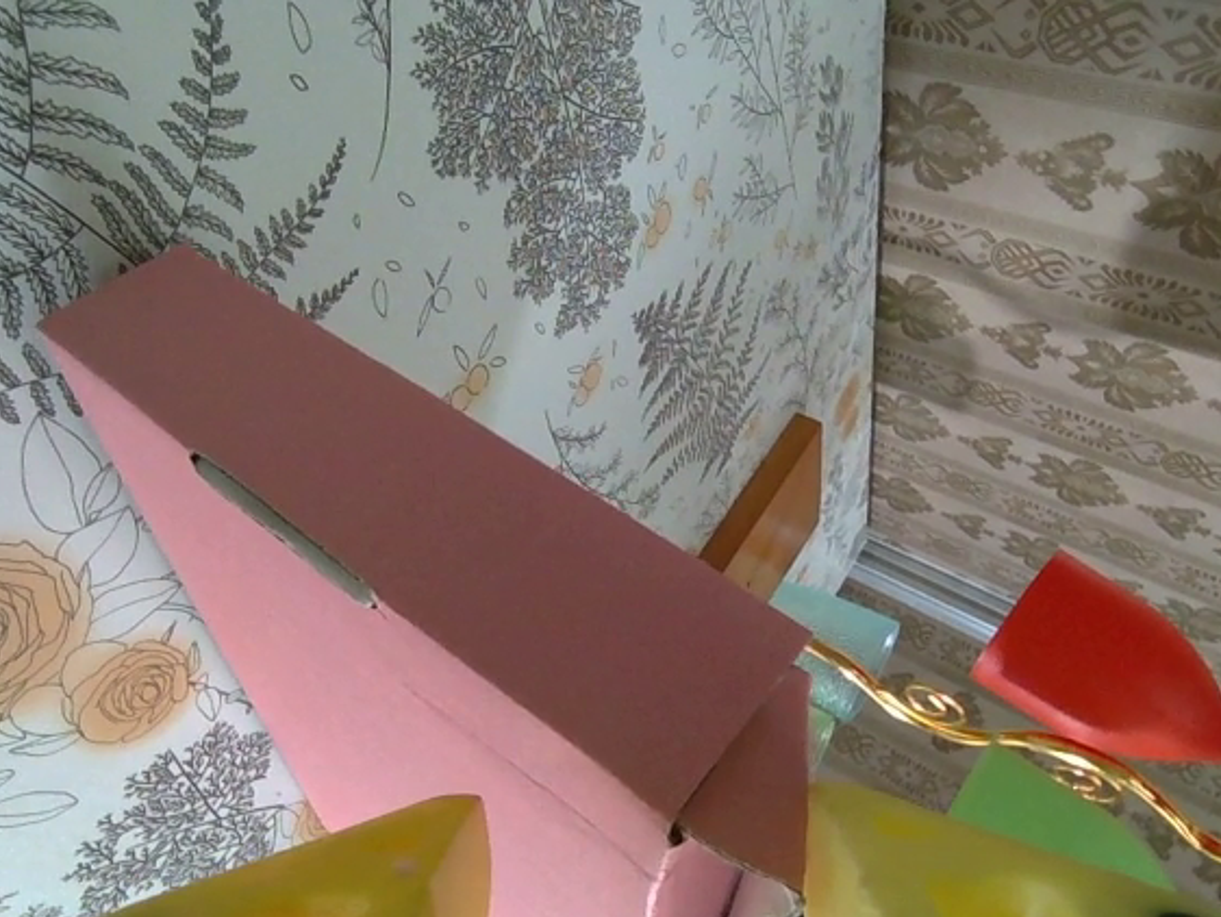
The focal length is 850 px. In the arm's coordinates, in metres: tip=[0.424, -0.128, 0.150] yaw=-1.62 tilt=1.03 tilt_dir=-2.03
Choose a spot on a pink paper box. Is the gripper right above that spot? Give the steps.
Pink paper box: pixel (439, 620)
Going straight down, the gripper lands at: (399, 680)
Gap right in the picture ≈ 0.003 m
Gap up in the picture ≈ 0.014 m
Picture right, in the arm's axes = (cos(yaw), sin(yaw)) = (cos(-1.62), sin(-1.62)) = (-0.049, -0.999)
Picture up, in the arm's axes = (-sin(yaw), cos(yaw)) = (0.999, -0.049)
Move = gap right × picture right + gap up × picture up = 0.003 × (-0.049, -0.999) + 0.014 × (0.999, -0.049) = (0.014, -0.004) m
Goal = tip + move = (0.424, -0.128) + (0.014, -0.004) = (0.438, -0.132) m
Length of the move = √(0.014² + (-0.004)²) = 0.015 m
Lined up (within 0.02 m)? 0.015 < 0.02, so yes
